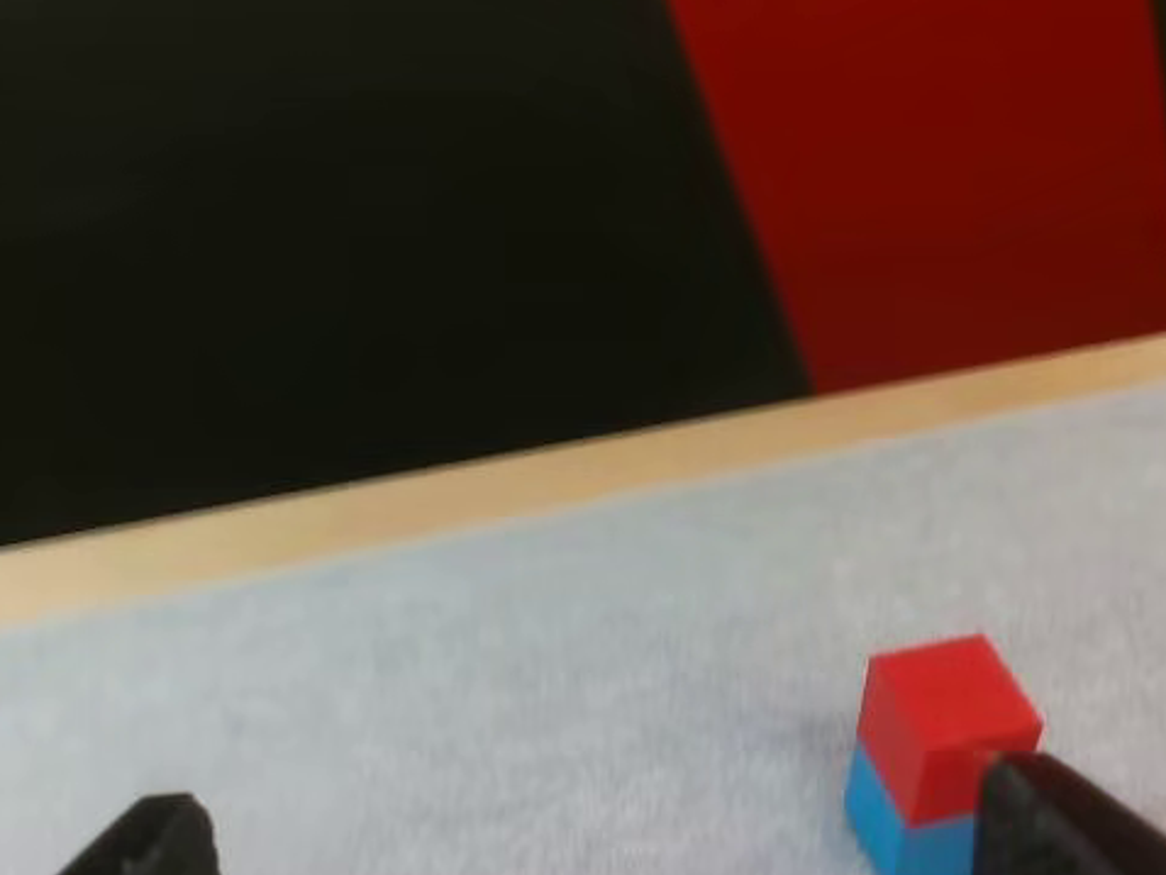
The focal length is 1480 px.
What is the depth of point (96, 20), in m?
0.828
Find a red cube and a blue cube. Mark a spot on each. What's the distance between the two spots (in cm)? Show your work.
Red cube: pixel (950, 715), depth ≈ 46.0 cm
Blue cube: pixel (908, 842), depth ≈ 47.9 cm
Offset in the image plane ≈ 4.5 cm
Depth offset = 47.9 - 46.0 = 1.9 cm
Total distance = √(offset in the image plane² + depth offset²) = √(4.5² + 1.9²) = 4.9 cm
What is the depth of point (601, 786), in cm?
53.9
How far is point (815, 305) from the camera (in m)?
1.073
